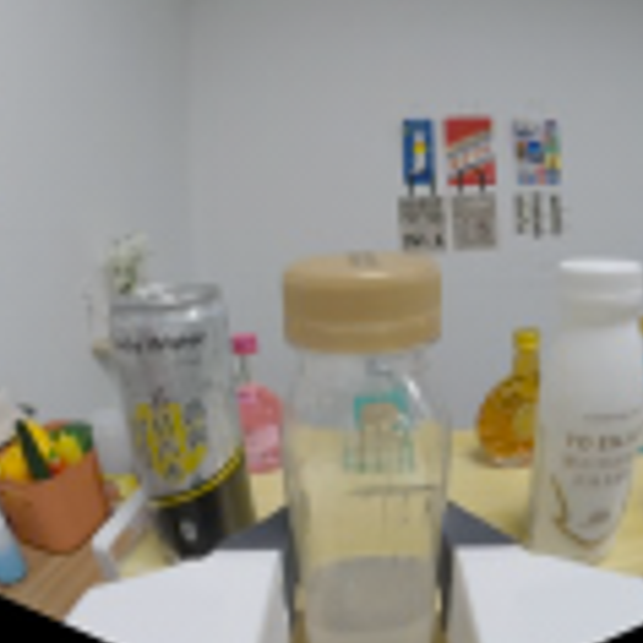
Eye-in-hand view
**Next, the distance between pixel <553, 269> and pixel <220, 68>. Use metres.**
1.74

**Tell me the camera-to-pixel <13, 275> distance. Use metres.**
1.01

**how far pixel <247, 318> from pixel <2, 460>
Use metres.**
1.53

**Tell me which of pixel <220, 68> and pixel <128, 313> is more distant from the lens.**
pixel <220, 68>

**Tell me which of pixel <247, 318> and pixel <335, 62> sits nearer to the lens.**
pixel <335, 62>

